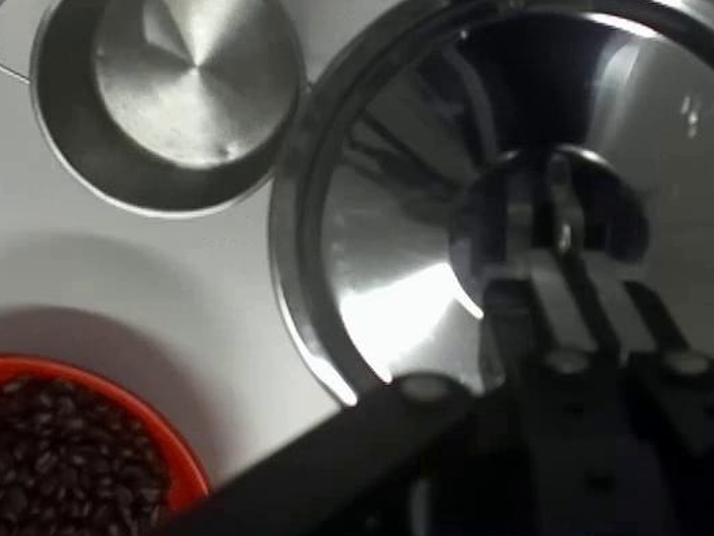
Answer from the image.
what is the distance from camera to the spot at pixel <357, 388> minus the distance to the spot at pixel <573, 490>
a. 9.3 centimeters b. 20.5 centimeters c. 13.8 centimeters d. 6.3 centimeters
a
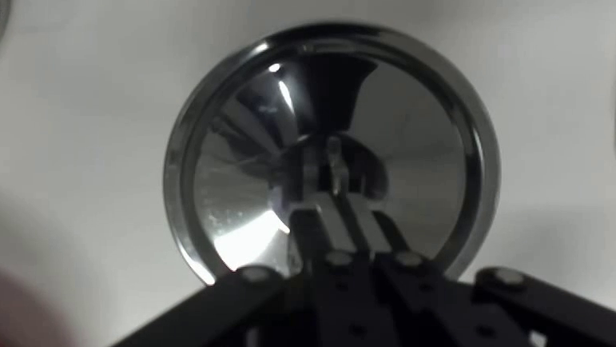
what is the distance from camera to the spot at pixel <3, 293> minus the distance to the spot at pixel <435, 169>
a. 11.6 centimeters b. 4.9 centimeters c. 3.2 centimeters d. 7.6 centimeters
d
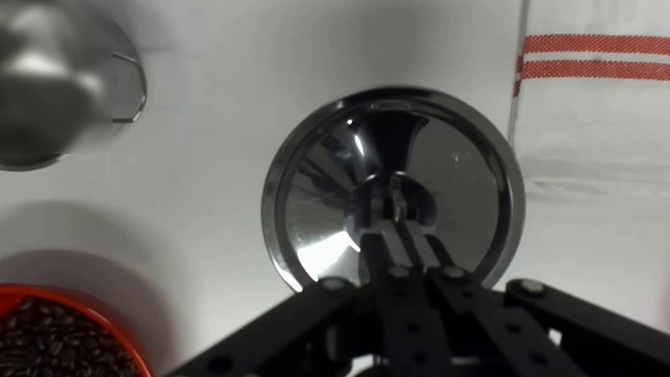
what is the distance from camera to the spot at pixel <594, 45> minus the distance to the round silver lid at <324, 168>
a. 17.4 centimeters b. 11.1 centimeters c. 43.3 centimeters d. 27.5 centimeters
b
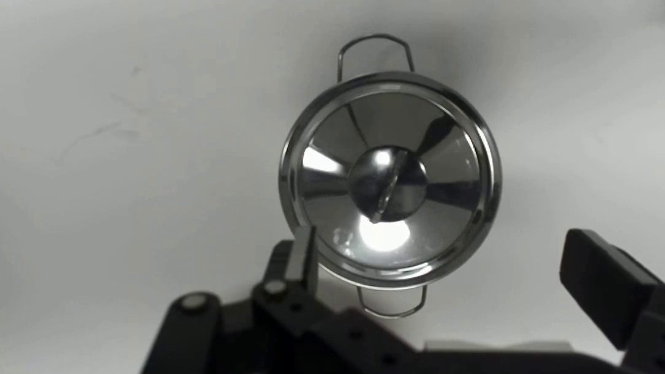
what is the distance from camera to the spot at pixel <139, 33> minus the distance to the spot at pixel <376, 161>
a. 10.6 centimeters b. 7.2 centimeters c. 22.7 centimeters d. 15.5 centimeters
b
